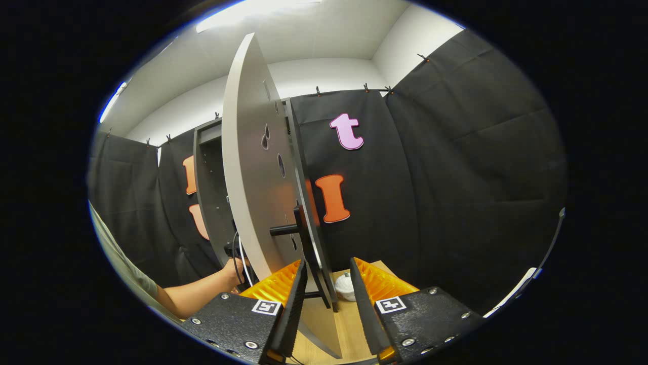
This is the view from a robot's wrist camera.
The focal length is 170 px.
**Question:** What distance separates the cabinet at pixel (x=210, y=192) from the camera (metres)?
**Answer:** 0.500 metres

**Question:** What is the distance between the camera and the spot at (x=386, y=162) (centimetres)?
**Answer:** 113.0 centimetres

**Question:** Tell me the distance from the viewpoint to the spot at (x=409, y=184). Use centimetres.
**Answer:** 112.6 centimetres

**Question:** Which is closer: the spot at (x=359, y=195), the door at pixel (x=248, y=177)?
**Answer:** The door at pixel (x=248, y=177)

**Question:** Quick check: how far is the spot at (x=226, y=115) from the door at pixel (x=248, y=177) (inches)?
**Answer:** 2.9 inches

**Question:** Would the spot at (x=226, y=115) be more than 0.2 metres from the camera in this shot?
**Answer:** No

